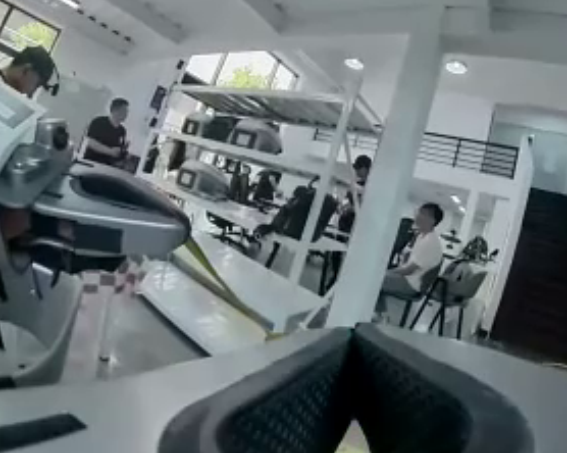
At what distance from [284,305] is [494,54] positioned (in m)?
2.196

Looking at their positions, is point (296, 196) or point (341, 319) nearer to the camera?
point (296, 196)

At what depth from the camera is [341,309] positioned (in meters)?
2.009

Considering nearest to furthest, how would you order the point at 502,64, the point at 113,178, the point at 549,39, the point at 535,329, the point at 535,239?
1. the point at 113,178
2. the point at 549,39
3. the point at 535,329
4. the point at 535,239
5. the point at 502,64

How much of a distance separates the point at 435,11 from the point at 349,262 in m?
1.893

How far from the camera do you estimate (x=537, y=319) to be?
2.868 metres

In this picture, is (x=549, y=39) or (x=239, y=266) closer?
(x=549, y=39)

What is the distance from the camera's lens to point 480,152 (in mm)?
6029

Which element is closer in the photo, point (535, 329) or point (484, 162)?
point (535, 329)

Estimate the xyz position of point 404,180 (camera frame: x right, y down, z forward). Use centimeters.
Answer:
(78.1, -28.8, 188.0)

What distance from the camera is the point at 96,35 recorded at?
169.01 inches

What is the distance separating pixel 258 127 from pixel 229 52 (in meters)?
1.727

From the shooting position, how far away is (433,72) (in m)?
1.765

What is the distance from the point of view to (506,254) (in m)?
2.856

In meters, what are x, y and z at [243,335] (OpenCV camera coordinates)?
(-0.297, 0.777, 2.253)

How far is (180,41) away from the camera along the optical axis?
12.102 ft

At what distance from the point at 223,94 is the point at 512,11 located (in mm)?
2221

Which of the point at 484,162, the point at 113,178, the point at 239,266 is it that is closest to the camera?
the point at 113,178

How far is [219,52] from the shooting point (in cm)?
336.4

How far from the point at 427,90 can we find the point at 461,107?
5.797 meters

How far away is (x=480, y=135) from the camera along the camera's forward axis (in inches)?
234.84

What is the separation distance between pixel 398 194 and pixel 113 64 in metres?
5.407

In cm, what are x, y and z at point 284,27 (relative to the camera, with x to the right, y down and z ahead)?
(-6.8, -183.9, 255.2)
